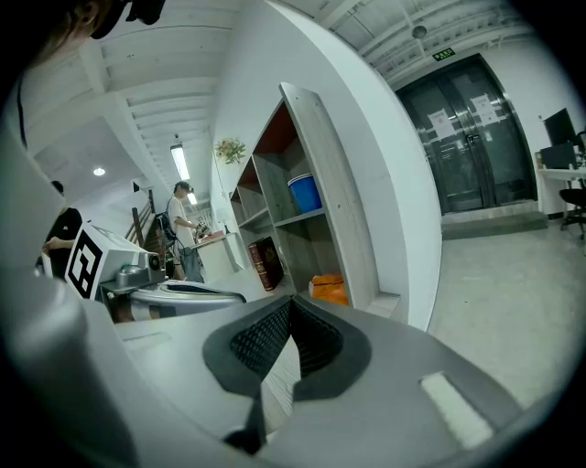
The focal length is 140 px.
- nearest to cam (the spot at pixel column 225, row 209|the spot at pixel column 323, row 289): The spot at pixel column 323, row 289
- the spot at pixel column 186, row 154 depth from viewpoint: 214 cm
- Euclidean the spot at pixel column 225, row 209–the spot at pixel column 323, row 289: 186 cm
- the spot at pixel column 299, row 249 depth value: 53 cm
- the spot at pixel column 414, row 273 z distance from camera: 30 cm
- measured depth of the spot at pixel column 230, row 228: 185 cm
